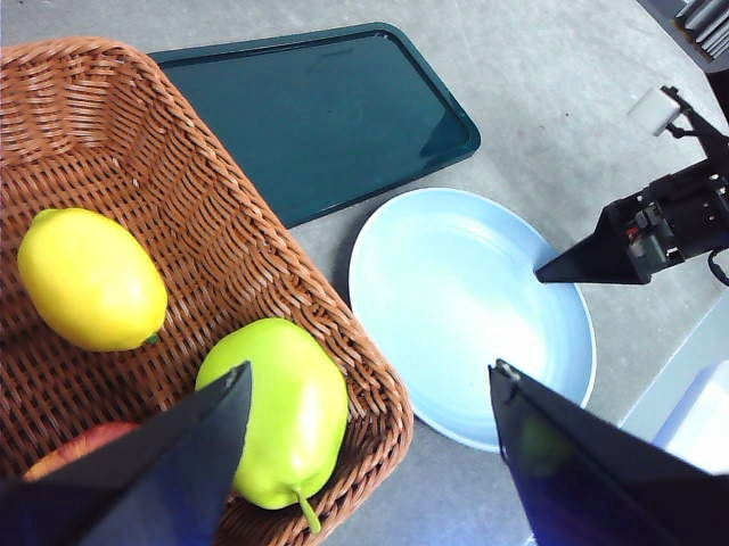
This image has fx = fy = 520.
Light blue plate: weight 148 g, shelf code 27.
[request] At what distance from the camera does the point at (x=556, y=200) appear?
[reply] 50.0 cm.
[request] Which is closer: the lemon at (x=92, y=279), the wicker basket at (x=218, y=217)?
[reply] The lemon, by the look of it.
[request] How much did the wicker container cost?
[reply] I can't tell from the photo.
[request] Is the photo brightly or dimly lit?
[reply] The photo is brightly lit.
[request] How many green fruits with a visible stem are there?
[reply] Just one.
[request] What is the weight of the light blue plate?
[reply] 148 g
